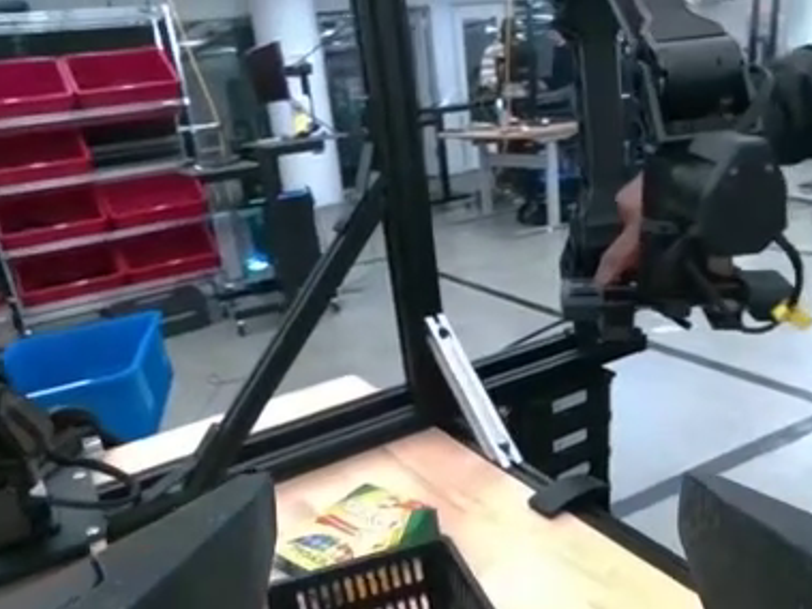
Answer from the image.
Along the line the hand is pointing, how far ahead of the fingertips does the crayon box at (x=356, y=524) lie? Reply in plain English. Along where the gripper points, the separation between its tips and the crayon box at (x=356, y=524) is 321 mm.
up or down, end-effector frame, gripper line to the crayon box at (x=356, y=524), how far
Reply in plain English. The up/down move of the end effector in its own frame that lines it up with the crayon box at (x=356, y=524) is 196 mm down.
